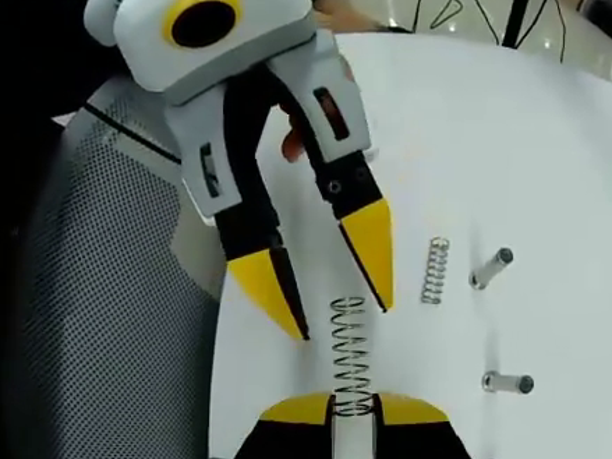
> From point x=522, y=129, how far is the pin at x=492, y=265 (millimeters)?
I get 216 mm.
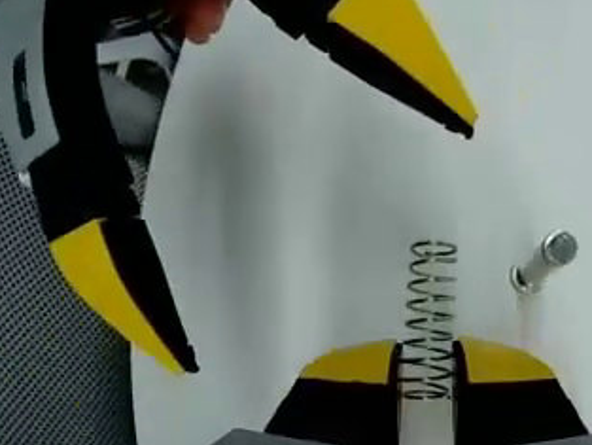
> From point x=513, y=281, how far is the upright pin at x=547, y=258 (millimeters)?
I get 56 mm.
